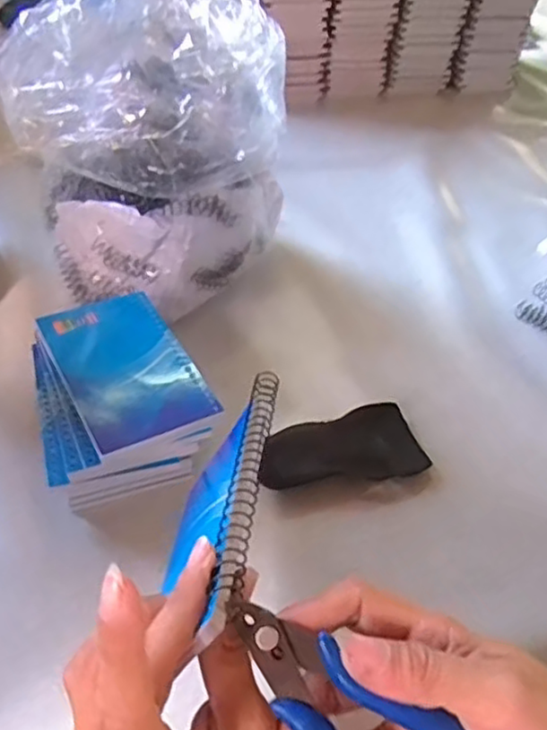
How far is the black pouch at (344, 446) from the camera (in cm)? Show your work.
Edges: (258, 477), (427, 455)
Actual size ≈ 12.1 cm
Size in pixels = √((427 - 258)² + (477 - 455)²) = 170 px
Focal length ≈ 660 px
Distance = focal length · actual size / size in pixels = 660 · 12.1 / 170 = 47.0 cm
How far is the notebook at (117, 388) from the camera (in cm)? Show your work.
Edges: (93, 303), (168, 449)
Actual size ≈ 11.0 cm
Size in pixels = √((168 - 93)² + (449 - 303)²) = 164 px
Distance = focal length · actual size / size in pixels = 660 · 11.0 / 164 = 44.3 cm
